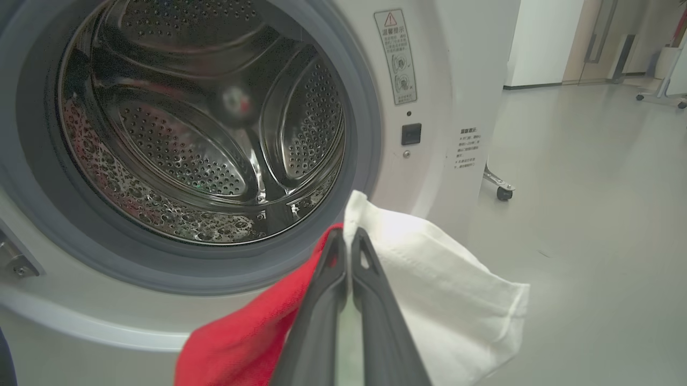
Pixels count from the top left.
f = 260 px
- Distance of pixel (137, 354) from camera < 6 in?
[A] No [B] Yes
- A
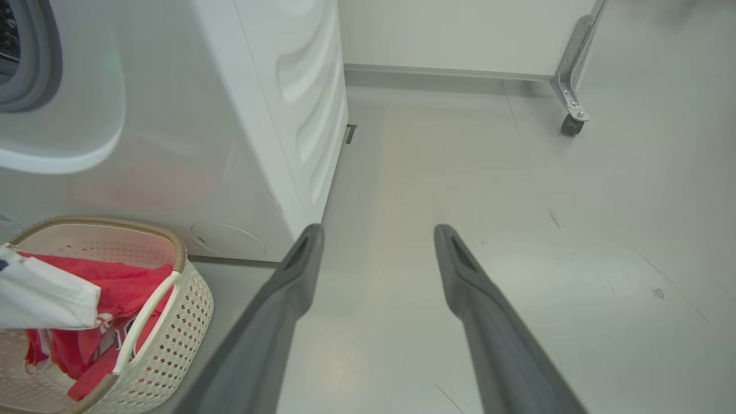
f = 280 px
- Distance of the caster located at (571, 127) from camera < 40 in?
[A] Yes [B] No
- A
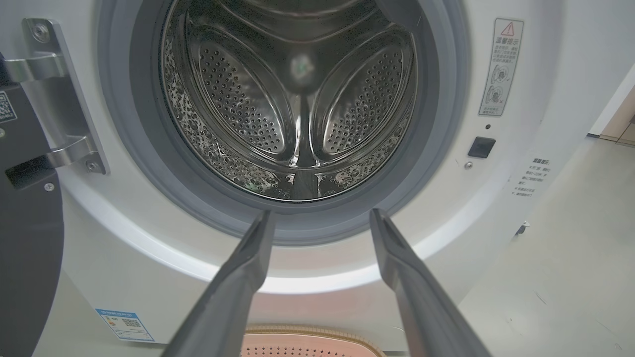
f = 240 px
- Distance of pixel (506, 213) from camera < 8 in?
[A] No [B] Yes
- A
